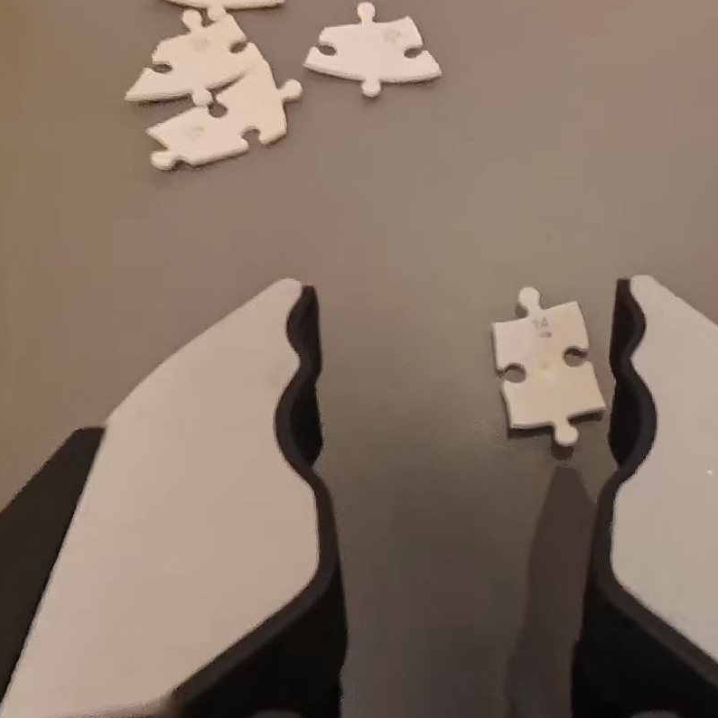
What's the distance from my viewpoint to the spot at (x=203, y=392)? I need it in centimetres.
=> 10.1
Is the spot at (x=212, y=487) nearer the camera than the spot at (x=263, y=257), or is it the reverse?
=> spot at (x=212, y=487)
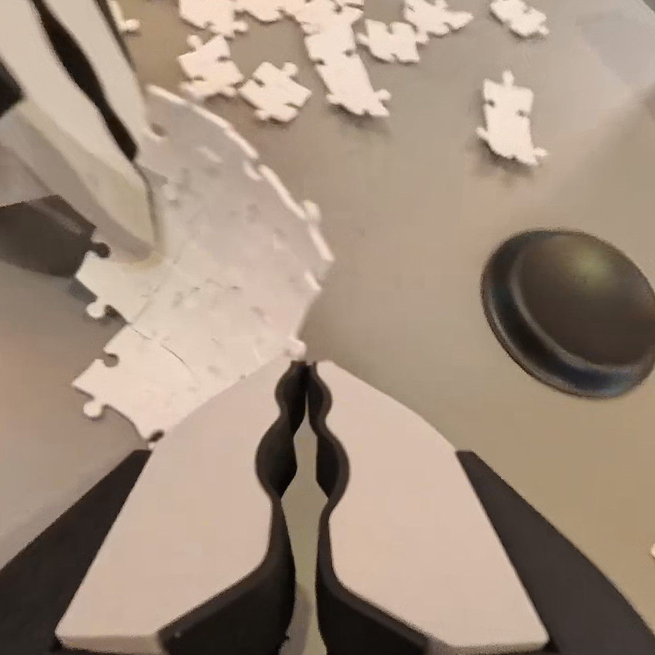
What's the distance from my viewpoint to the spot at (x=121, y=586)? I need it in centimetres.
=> 6.3
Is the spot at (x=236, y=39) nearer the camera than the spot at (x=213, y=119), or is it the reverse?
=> spot at (x=213, y=119)
